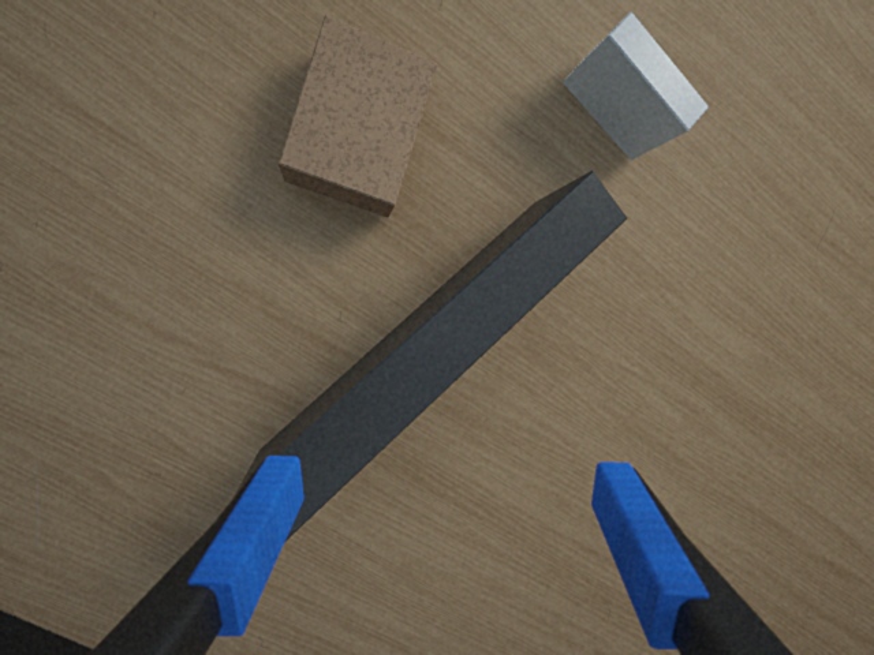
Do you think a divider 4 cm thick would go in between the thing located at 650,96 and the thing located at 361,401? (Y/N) Y
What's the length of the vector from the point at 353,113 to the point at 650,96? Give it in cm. 15 cm
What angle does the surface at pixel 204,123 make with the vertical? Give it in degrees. 90°
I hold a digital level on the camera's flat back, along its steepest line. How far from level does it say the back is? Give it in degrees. 13°
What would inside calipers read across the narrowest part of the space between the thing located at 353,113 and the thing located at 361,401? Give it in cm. 5 cm
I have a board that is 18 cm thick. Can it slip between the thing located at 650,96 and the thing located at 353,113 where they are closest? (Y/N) N
